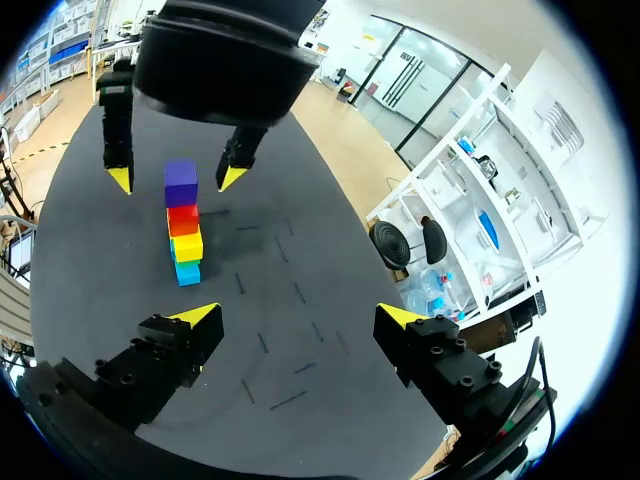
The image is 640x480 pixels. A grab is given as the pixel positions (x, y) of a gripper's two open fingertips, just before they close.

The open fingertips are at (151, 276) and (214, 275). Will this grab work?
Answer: No

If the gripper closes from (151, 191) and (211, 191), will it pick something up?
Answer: Yes

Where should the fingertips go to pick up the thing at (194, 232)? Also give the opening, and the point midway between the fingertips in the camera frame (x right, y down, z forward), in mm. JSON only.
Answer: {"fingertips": [[155, 212], [207, 202]], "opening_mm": 54, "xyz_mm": [-118, -24, 175]}

